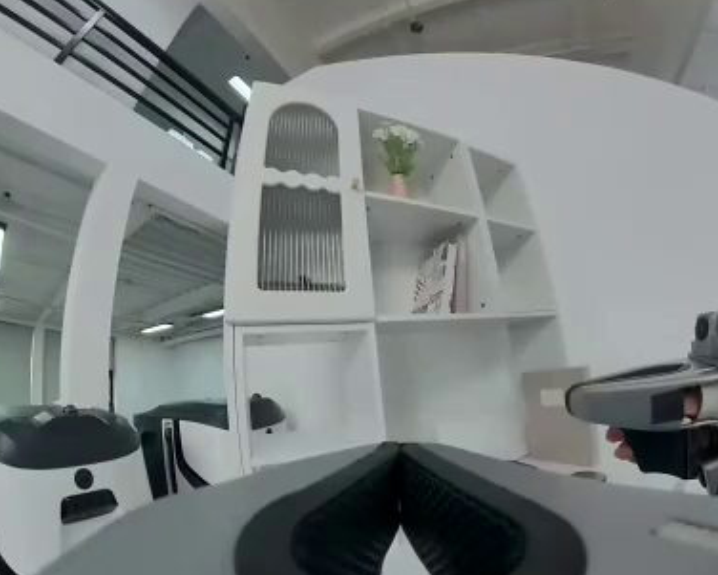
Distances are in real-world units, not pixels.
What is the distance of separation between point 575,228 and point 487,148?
590 millimetres

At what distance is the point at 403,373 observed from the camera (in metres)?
1.151

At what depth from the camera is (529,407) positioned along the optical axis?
86.2cm

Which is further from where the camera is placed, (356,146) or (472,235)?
(472,235)

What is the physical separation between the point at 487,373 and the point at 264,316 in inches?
35.42

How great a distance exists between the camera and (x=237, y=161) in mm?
613

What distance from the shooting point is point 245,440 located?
1.530 ft

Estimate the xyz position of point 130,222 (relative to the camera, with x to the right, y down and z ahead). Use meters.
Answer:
(-1.755, -0.512, 1.929)

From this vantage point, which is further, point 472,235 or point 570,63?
point 570,63

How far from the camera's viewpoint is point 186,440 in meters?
1.010

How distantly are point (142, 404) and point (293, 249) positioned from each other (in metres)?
6.066

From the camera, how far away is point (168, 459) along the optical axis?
39.48 inches

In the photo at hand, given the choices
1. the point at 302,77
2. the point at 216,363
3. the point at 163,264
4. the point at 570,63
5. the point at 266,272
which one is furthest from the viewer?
the point at 216,363

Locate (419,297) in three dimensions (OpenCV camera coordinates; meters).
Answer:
(0.196, 0.030, 0.925)

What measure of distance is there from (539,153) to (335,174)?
39.23 inches

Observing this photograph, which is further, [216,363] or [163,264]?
[216,363]

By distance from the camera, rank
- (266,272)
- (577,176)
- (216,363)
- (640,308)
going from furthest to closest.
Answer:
(216,363) → (577,176) → (640,308) → (266,272)

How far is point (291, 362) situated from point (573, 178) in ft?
5.340

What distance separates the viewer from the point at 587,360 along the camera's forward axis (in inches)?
29.73

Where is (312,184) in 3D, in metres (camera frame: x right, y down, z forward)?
(-0.111, -0.240, 0.657)

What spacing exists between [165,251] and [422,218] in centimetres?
286.9

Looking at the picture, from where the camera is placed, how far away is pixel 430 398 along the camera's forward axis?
108.2 cm

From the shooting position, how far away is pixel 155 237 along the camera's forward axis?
2.453 m
